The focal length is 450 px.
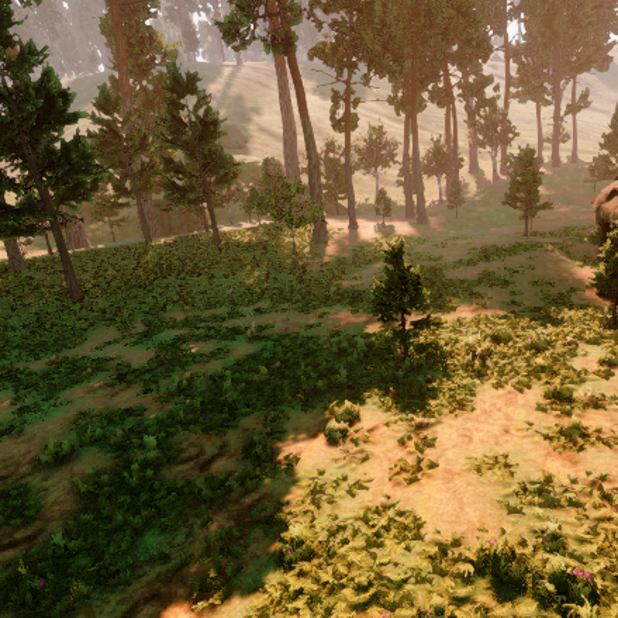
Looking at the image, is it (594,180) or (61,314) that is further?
(594,180)

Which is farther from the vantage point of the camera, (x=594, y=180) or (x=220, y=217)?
(x=220, y=217)

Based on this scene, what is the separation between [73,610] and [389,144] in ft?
181

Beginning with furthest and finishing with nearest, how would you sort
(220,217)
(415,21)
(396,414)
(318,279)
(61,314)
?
(220,217) > (415,21) > (318,279) > (61,314) > (396,414)

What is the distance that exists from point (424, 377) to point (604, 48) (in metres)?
62.0

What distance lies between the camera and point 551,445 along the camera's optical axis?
25.4 feet

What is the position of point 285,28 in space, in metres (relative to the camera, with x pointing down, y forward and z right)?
(-18.81, 31.71, -1.38)

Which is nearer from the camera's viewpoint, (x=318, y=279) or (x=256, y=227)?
(x=318, y=279)

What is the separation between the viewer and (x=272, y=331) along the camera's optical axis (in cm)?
1815

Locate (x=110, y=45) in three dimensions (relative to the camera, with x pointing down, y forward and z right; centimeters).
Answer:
(-2618, 4896, -1945)

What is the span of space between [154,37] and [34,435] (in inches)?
1823

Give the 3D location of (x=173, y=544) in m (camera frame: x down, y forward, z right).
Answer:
(3.76, 7.27, -2.10)

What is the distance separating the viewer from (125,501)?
8.55m

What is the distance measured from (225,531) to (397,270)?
749 centimetres

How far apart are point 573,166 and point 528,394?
190 feet

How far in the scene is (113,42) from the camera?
160ft

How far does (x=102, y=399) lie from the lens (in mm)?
13932

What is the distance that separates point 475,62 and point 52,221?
132ft

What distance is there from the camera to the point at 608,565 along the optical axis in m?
5.16

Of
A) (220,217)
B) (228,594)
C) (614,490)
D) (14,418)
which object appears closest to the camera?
(228,594)

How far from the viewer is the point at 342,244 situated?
114 feet

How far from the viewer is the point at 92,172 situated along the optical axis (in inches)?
945

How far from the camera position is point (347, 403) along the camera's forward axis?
10.2 metres
